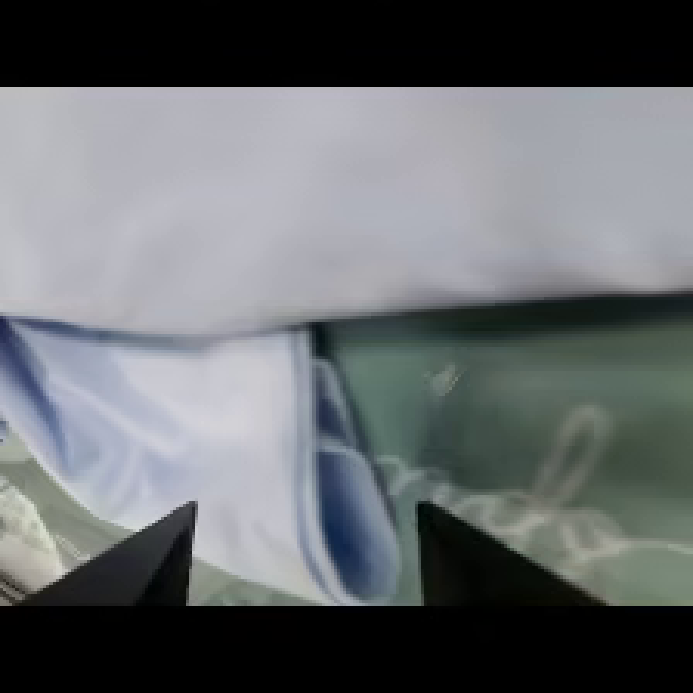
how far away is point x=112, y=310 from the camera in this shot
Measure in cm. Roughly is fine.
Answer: Roughly 23 cm.
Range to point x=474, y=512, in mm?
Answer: Looks like 177 mm.
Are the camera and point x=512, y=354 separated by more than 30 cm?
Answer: No
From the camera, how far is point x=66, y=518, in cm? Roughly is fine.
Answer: Close to 36 cm.
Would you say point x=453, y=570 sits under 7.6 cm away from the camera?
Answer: No
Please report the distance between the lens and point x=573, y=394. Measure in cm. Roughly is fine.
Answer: Maybe 14 cm.
